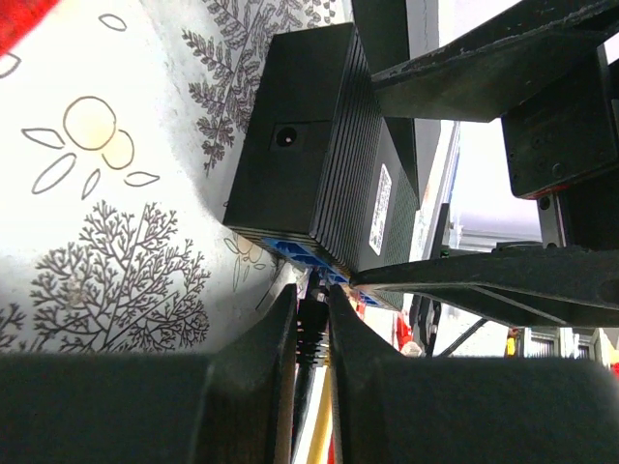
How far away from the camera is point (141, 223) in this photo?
9.1cm

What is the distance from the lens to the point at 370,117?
0.495 ft

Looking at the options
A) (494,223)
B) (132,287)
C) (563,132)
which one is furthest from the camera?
(494,223)

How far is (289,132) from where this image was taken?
0.401 ft

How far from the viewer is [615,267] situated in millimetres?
109

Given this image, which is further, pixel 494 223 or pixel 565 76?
pixel 494 223

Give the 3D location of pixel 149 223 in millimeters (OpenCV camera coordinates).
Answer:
(-36, -2, 93)

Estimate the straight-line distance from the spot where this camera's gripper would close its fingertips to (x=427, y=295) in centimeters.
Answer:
4.4

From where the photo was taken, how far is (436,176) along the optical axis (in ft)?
1.665

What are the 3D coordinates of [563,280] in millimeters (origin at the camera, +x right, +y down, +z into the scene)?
(72, 14, 116)

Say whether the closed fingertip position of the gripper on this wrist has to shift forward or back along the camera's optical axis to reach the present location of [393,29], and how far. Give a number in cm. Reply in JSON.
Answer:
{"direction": "forward", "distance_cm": 5.4}

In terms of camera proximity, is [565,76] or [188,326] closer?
[188,326]

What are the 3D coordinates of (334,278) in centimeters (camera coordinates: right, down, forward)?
(0.9, 1.7, 15.0)

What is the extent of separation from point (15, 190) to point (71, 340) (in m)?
0.029

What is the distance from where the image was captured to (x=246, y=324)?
133mm

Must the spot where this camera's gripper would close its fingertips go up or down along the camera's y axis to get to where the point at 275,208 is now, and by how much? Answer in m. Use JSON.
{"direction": "up", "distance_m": 0.027}

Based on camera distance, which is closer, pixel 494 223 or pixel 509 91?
pixel 509 91

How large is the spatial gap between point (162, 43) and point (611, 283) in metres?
0.128

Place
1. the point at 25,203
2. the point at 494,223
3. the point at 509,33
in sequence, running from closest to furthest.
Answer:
the point at 25,203 < the point at 509,33 < the point at 494,223

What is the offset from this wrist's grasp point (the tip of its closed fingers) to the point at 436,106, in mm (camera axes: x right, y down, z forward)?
(51, -72, 20)

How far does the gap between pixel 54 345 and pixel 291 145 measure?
0.076 metres

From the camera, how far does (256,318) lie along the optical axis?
0.456ft

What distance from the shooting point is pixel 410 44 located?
0.207 meters

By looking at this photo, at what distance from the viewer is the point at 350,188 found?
0.136 meters

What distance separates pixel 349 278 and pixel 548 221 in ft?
0.297

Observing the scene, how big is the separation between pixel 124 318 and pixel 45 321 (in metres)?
0.017
